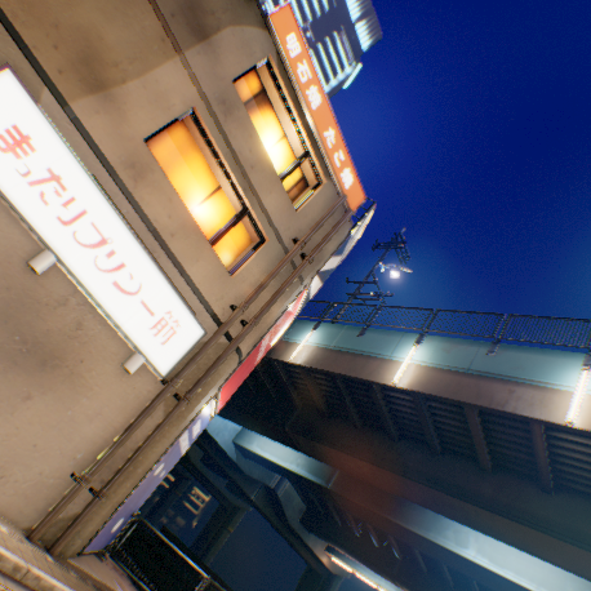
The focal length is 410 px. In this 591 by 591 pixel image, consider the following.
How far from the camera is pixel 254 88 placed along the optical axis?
37.6 feet

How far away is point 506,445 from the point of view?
1336cm

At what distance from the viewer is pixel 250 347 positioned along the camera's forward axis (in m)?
11.4

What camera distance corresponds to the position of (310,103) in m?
12.0

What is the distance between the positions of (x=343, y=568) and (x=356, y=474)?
27.5 meters

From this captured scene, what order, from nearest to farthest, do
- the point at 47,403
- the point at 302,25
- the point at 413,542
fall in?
the point at 47,403, the point at 413,542, the point at 302,25

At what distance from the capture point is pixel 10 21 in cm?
684

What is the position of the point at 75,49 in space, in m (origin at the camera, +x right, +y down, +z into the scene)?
(-4.12, -4.57, 7.59)

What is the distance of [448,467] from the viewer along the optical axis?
15012 mm

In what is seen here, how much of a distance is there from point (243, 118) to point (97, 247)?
510 cm

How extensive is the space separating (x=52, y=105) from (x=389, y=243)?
61.0 feet

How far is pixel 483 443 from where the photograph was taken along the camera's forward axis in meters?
13.9

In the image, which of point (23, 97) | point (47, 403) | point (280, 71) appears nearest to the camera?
point (23, 97)

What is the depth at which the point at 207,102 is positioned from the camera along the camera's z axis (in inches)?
382

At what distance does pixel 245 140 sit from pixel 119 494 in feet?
29.1

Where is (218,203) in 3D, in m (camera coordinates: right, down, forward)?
(-2.03, -2.38, 10.75)

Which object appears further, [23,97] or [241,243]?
[241,243]

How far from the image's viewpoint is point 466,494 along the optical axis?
1403 cm

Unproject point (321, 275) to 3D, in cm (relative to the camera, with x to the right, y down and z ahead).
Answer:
(88, -66, 1466)

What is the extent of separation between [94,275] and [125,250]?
2.65 feet

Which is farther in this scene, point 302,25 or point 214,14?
point 302,25

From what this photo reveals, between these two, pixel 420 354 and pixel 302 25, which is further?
pixel 302 25

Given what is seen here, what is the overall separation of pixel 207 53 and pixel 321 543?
38697mm
